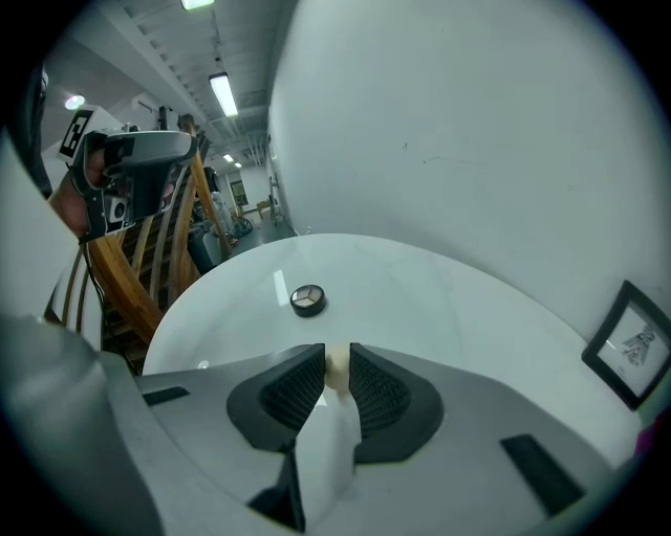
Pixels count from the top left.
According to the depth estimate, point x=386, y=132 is 32.3 cm from the camera.
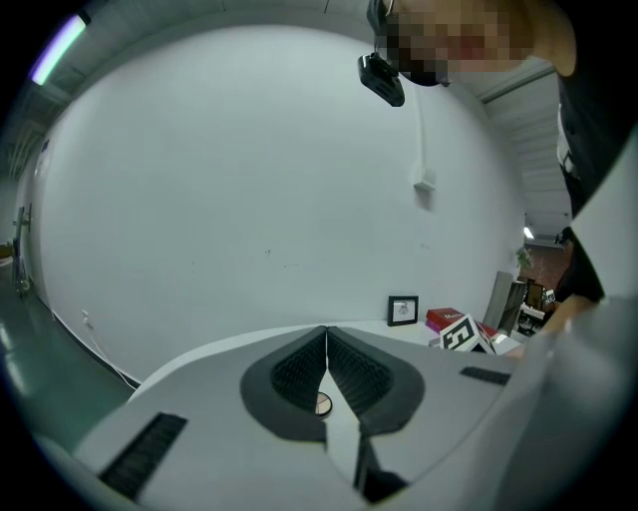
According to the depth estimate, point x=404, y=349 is 6.7 cm from the camera.
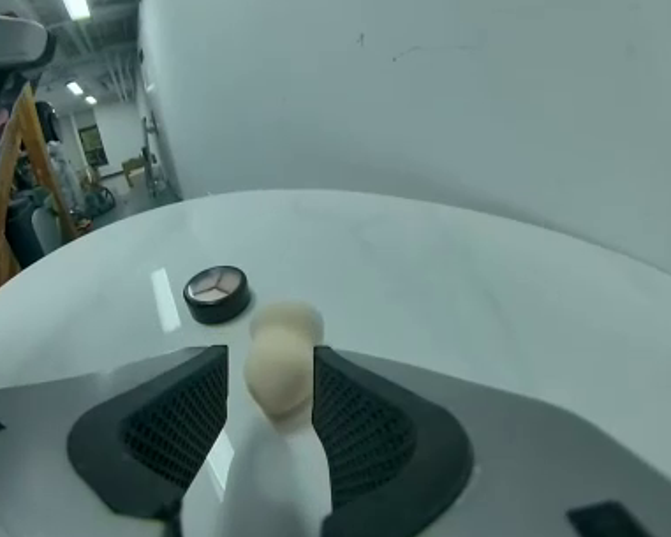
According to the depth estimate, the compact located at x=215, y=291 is 17.1 cm from the camera.
